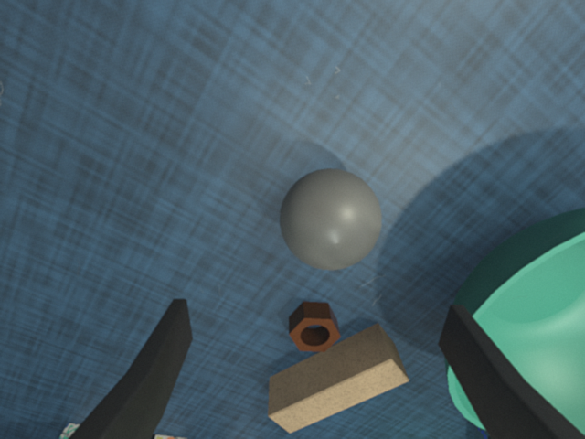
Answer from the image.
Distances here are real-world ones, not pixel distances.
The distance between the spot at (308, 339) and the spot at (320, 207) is 10cm.
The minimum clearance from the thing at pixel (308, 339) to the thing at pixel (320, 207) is 4cm.
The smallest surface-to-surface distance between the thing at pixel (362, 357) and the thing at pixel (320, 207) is 7cm.
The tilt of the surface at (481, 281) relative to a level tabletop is 66°.
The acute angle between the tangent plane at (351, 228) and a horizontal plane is 23°.
